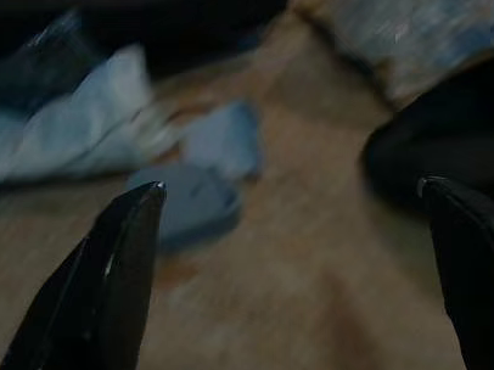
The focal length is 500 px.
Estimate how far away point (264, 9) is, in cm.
27.2
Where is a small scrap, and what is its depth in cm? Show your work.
Location: (220, 144)
Edges: (180, 140), (260, 140)
Size in the image = 260 - 180 = 80 px
Real size: about 3.2 cm
Depth = focal length * real size / size in the image = 500 * 3.2 / 80 = 20.0 cm
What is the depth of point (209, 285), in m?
0.146
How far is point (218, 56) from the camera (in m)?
0.275
